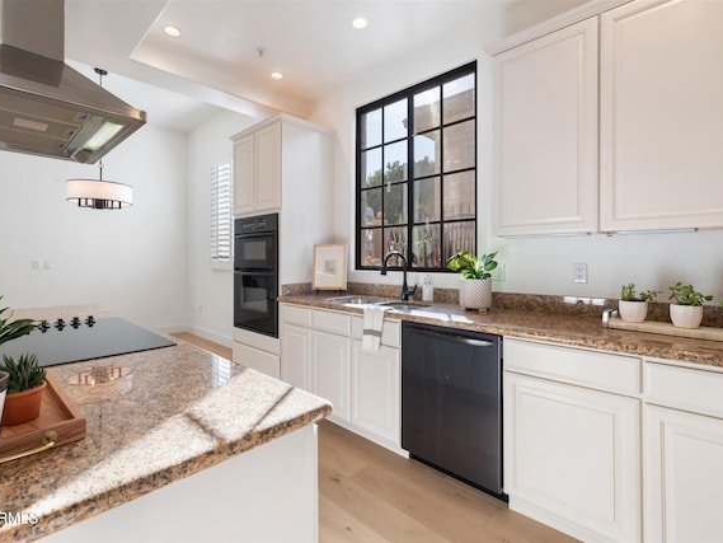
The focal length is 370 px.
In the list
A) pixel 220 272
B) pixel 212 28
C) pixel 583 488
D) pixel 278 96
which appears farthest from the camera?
pixel 220 272

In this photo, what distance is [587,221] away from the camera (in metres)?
1.91

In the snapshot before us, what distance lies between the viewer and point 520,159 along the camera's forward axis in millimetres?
2125

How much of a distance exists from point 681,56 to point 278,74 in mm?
2842

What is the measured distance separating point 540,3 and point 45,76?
2658 millimetres

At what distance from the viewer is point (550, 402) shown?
1.71 meters

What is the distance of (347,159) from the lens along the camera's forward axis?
11.6ft

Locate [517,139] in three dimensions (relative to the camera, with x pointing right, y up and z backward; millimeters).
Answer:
(879, 745, -2130)

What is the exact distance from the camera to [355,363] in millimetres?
2545

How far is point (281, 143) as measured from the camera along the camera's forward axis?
321cm

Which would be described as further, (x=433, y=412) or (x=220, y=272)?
(x=220, y=272)

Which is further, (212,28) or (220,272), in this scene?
(220,272)

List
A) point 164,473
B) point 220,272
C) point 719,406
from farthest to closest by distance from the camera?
point 220,272, point 719,406, point 164,473

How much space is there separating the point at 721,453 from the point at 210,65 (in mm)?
3939

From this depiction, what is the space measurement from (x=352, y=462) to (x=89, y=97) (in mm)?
2294

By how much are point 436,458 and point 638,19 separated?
7.87 feet

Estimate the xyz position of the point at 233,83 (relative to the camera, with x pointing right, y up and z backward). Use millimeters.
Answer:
(-1161, 1697, -3349)

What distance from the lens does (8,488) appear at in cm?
56

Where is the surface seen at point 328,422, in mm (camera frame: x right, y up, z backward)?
(-260, -1179, -2911)

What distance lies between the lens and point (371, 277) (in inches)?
133

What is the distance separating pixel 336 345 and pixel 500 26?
2446 millimetres

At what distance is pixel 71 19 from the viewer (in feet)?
7.49
